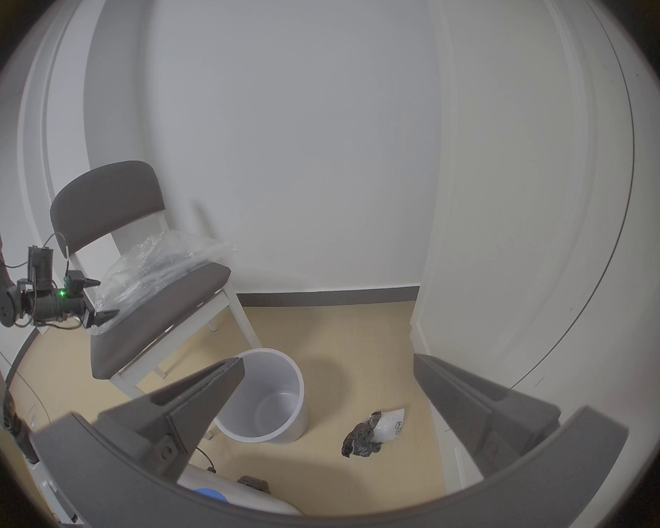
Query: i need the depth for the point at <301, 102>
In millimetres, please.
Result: 467 millimetres
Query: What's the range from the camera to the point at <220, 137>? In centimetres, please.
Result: 51.4 centimetres
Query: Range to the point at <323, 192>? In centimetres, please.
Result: 62.3 centimetres
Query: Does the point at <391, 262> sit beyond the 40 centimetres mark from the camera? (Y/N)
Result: Y
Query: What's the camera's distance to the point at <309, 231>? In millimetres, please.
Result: 702 millimetres
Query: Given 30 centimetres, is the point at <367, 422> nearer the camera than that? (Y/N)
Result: N
